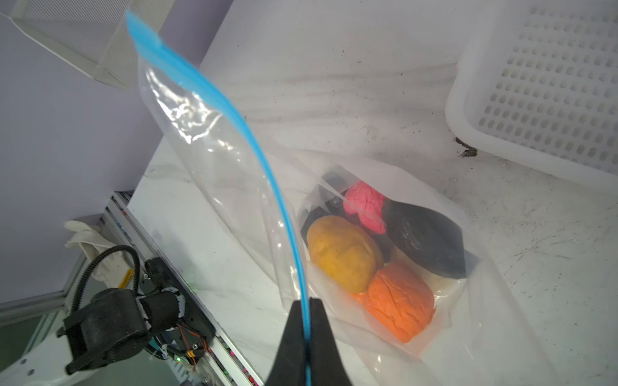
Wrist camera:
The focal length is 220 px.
- Is pixel (99, 320) nearer the camera than pixel (159, 175), or is it the reverse? Answer in a sentence.
- The nearer one is pixel (99, 320).
- Can you tell how much farther the camera is from pixel (97, 140) than from pixel (483, 26)? Tell me briefly.
- About 253 mm further away.
- How far back from the lens is pixel (255, 296)? Answer in a sentence.
- It's 362 mm away.
- Can you tell how far pixel (427, 68) is from the camera? Tell me briefly.
- Estimated at 311 mm.
